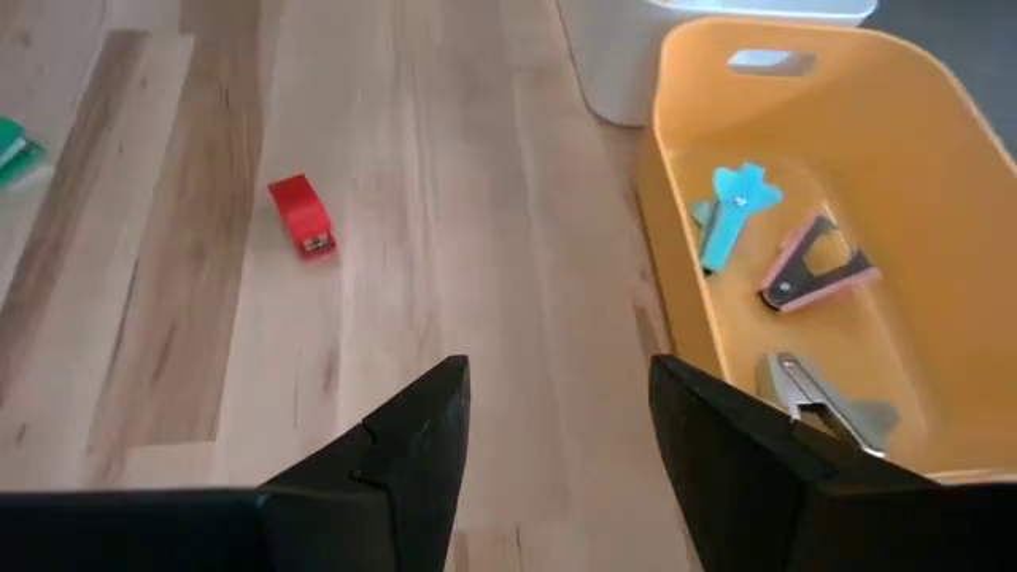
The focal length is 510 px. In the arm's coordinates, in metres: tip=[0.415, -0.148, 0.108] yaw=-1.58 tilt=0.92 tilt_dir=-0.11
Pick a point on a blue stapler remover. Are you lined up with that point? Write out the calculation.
Blue stapler remover: pixel (734, 207)
Where the gripper would land if it went straight down: (509, 478)
Offset right in the image ≈ 0.098 m
Offset up in the image ≈ 0.115 m
Image right, in the arm's axes = (cos(yaw), sin(yaw)) = (cos(-1.58), sin(-1.58)) = (-0.009, -1.000)
Image up, in the arm's axes = (-sin(yaw), cos(yaw)) = (1.000, -0.009)
Move = offset right · image right + offset up · image up = 0.098 · (-0.009, -1.000) + 0.115 · (1.000, -0.009) = (0.114, -0.099) m
Goal = tip + move = (0.415, -0.148) + (0.114, -0.099) = (0.529, -0.247) m
Distance to move = √(0.114² + (-0.099)²) = 0.151 m
Lined up (within 0.02 m)? 0.151 ≥ 0.02, so no
